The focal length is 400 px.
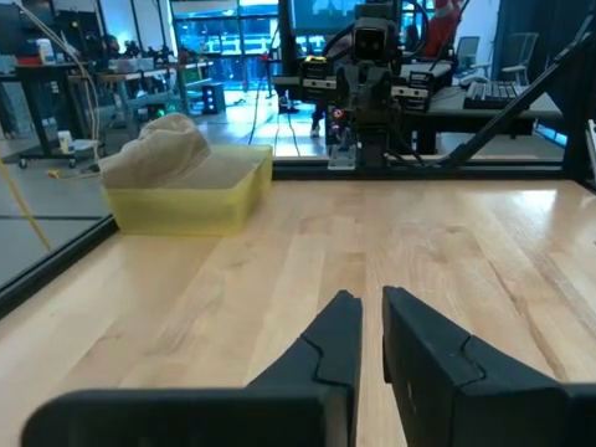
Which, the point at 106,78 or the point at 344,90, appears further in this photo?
the point at 106,78

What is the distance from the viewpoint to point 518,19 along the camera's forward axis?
4.393 meters

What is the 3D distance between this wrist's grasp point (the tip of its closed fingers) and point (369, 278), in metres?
0.329

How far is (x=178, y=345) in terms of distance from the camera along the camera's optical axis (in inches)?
13.89

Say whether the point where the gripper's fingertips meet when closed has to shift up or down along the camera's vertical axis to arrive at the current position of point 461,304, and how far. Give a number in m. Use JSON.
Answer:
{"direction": "down", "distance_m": 0.058}

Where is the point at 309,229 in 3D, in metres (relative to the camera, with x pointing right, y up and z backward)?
(0.017, -0.008, -0.555)

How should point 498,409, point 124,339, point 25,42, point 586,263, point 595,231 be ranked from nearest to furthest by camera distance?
point 498,409 < point 124,339 < point 586,263 < point 595,231 < point 25,42

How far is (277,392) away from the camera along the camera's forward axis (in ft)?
0.117

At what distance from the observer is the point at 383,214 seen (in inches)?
23.25

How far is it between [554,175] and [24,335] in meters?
0.799

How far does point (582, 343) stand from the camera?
1.026ft

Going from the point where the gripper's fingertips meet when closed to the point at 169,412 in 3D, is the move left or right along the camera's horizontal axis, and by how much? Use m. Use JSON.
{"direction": "left", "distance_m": 0.030}

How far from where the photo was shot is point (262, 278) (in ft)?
1.462

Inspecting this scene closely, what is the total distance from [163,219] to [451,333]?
0.515m

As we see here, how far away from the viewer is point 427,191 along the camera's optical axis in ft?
2.178

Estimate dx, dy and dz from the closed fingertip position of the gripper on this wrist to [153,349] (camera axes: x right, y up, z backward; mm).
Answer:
(-141, -87, -242)

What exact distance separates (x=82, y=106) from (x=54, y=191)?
4.291 feet

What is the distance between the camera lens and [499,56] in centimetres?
467.1

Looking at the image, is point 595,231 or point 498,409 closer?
point 498,409

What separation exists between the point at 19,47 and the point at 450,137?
446.3 centimetres

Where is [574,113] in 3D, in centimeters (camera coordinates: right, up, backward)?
(47.2, 18.8, -64.8)

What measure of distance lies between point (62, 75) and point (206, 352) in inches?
184.17

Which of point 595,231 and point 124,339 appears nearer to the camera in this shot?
point 124,339

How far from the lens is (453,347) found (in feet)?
0.221

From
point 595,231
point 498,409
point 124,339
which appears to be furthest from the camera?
point 595,231

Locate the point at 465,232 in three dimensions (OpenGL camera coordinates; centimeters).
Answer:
(22.2, -1.2, -51.7)

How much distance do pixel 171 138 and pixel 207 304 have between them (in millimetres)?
263
